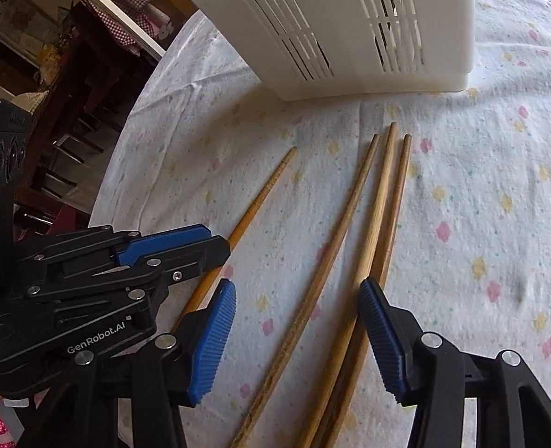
distance between pixel [209, 199] and pixel [331, 399] (m):
0.148
pixel [518, 304] camera depth (m):
0.090
pixel [209, 199] depth (from camera) (m):
0.197
